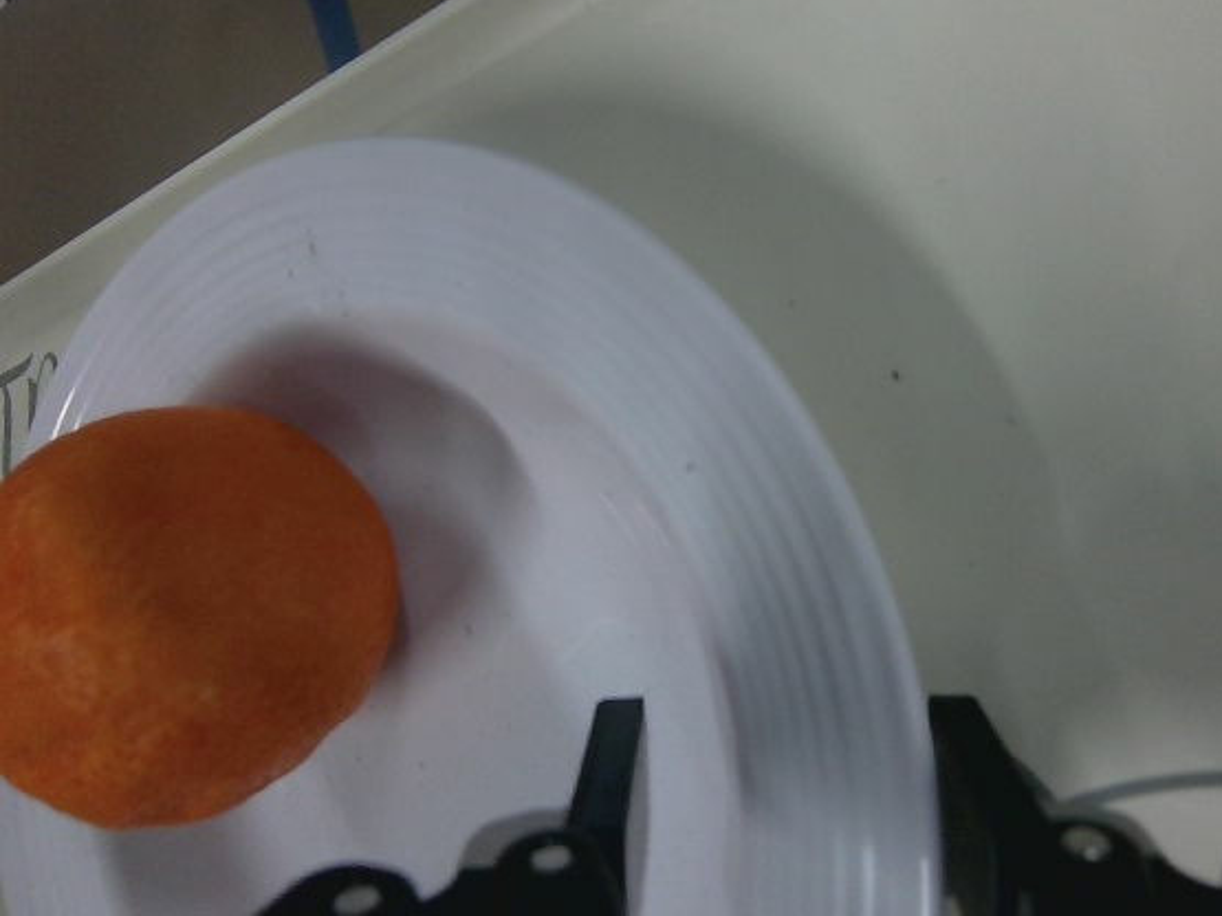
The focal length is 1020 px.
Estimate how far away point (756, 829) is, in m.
0.151
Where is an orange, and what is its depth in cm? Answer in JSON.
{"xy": [199, 562], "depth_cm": 15.7}
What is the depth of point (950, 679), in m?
0.157
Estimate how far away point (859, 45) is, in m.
0.167
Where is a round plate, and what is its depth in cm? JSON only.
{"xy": [624, 514], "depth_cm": 17.9}
